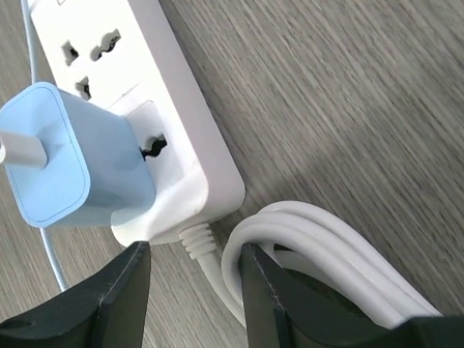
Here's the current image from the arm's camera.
**Question:** If fog creeps into the image from the bottom edge, which of the socket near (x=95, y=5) or the plug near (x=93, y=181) is swallowed first?
A) the plug B) the socket
**Answer:** A

**Question:** If the photo were mistakenly rotated 180 degrees and then flipped left-to-right, which side of centre would the plug be on, right or left?
A) left B) right
**Answer:** A

**Question:** Scanning this photo from bottom to top, which of the plug or the socket do you reach last?
A) the plug B) the socket
**Answer:** B

